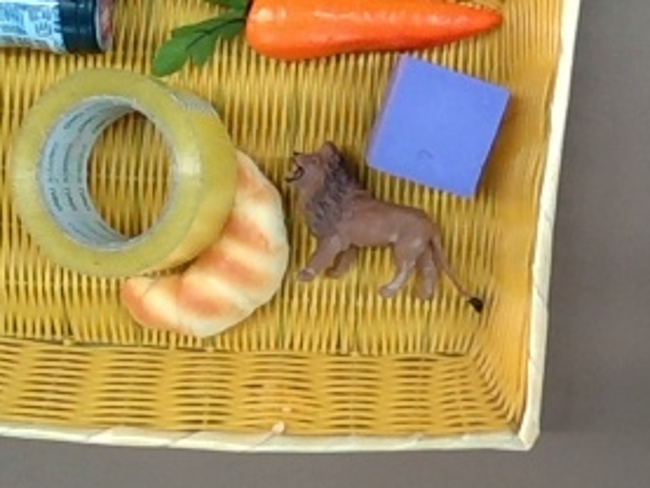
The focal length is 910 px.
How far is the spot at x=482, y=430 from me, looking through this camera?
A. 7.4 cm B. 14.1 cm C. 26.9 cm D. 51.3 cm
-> D.
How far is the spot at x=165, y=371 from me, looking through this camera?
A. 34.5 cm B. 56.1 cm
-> B.
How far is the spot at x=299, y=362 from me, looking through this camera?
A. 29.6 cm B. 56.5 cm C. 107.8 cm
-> B.
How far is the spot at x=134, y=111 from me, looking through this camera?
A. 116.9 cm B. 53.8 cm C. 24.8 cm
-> B.
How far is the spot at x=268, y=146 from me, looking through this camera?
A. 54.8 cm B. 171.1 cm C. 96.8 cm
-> A.
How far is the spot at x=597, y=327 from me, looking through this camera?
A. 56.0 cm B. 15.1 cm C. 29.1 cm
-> A.
